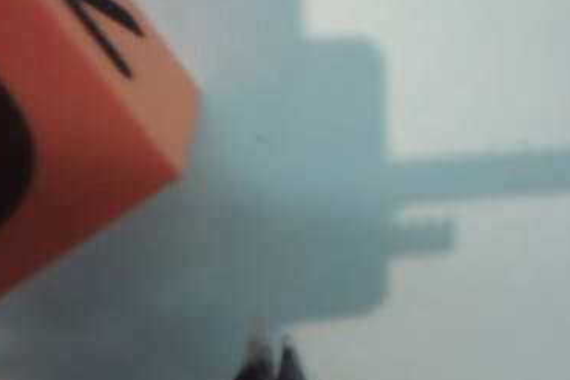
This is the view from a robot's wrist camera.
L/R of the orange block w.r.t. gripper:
left
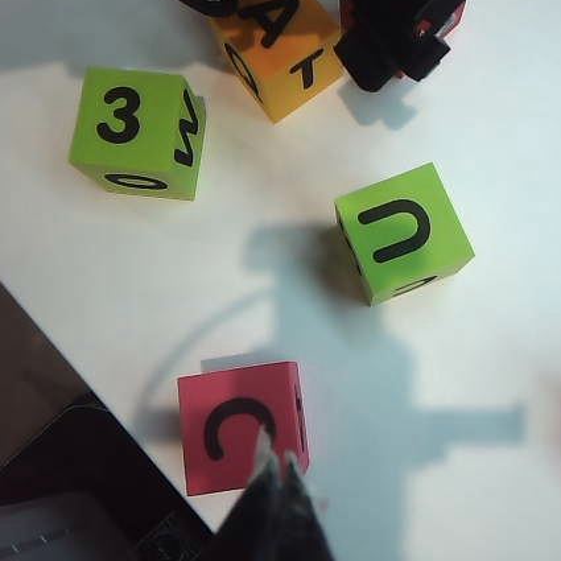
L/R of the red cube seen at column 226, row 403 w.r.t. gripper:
left
